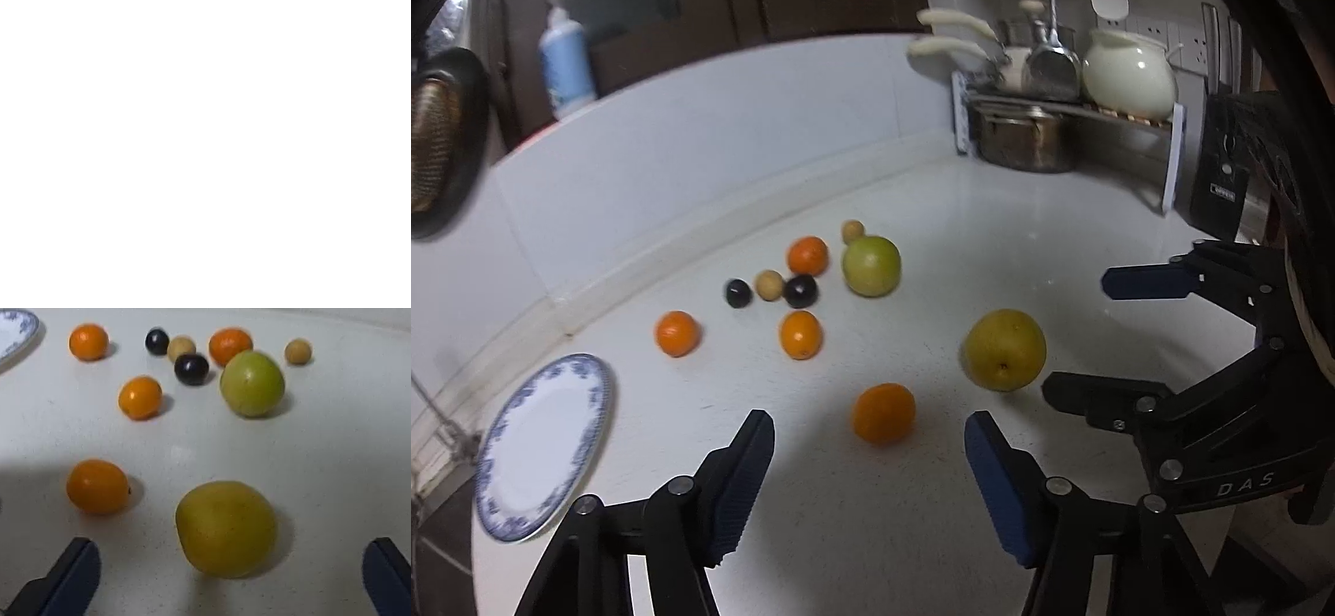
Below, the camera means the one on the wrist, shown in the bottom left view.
the green apple at <252, 384> how wide
Reply in plain English.
The green apple at <252, 384> is roughly 50 millimetres across.

Which one's nearer, the yellow pear at <226, 529> or the green apple at <252, 384>? Reply in plain English.
Comparing the yellow pear at <226, 529> and the green apple at <252, 384>, the smaller distance from the camera belongs to the yellow pear.

